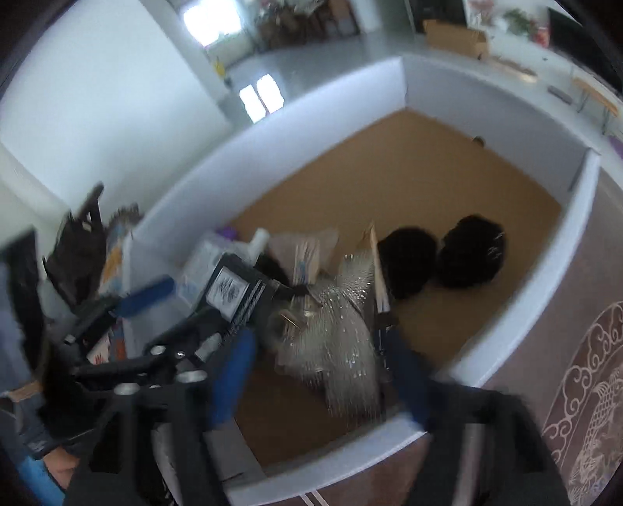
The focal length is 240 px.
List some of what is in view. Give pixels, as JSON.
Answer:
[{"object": "sparkly silver bag", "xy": [343, 343]}, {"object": "brown ornamented mat", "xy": [584, 389]}]

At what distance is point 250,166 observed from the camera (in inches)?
10.66

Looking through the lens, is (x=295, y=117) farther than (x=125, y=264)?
Yes

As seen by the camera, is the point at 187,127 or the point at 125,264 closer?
the point at 125,264

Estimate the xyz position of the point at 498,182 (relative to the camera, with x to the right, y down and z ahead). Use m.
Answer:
(0.216, -0.101, 0.209)

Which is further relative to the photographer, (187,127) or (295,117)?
(187,127)

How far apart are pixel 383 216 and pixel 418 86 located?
0.230m

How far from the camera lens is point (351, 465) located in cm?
8.3

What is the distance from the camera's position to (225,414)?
0.233ft

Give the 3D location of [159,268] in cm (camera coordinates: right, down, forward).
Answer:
(-19.1, 0.1, 24.9)

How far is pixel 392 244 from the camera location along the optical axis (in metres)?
0.207

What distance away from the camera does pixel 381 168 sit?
0.892 ft

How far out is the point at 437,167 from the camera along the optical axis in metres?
0.246

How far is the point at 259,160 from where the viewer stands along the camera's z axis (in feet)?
0.888

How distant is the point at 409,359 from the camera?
3.27 inches

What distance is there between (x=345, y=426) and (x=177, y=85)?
1.840m

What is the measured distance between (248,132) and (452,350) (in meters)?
0.305

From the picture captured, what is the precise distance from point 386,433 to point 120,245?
788 mm
